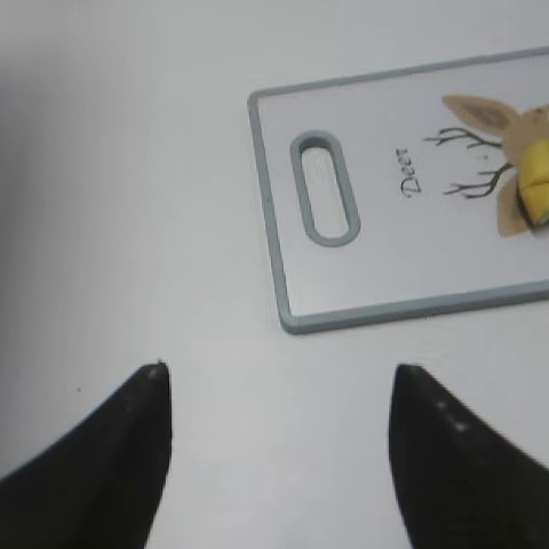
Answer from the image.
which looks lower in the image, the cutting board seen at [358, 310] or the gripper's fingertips the gripper's fingertips
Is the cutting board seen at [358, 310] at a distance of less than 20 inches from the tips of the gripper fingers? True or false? true
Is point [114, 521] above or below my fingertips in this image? below
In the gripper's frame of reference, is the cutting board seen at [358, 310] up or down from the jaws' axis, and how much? down: 3.4 inches
